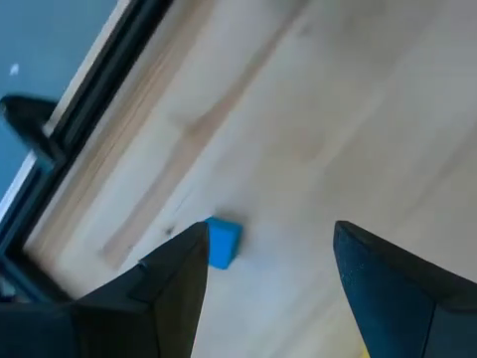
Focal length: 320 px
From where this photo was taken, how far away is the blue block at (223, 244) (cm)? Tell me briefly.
23.8 centimeters or so.
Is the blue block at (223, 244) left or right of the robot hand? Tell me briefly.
Confirmed: left.
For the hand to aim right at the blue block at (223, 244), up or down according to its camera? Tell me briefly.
Down, toward the blue block at (223, 244).
